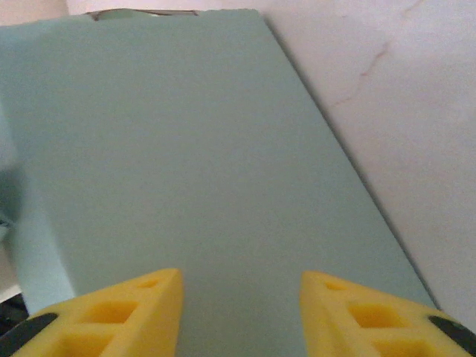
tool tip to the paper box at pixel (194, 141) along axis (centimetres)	4.4
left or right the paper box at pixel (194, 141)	left
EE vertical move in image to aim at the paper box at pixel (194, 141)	up
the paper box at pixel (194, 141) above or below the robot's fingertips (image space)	above
